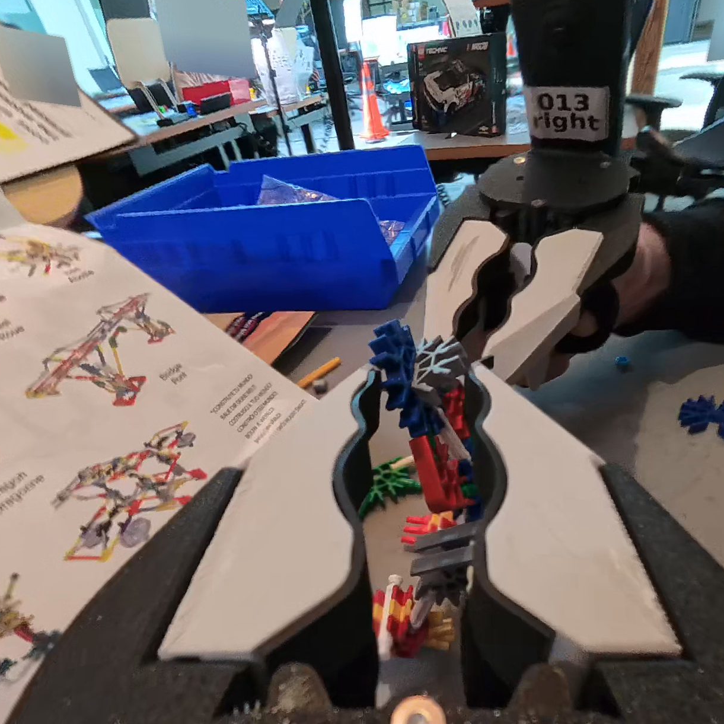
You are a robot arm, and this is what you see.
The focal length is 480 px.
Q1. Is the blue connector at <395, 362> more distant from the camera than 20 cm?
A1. no

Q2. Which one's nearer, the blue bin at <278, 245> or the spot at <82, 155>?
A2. the spot at <82, 155>

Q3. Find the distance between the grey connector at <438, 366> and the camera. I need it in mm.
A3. 142 mm

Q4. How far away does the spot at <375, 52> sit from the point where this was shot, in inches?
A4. 216 in

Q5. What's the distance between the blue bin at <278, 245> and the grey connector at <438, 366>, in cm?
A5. 34 cm

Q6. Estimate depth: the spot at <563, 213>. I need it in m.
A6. 0.22 m

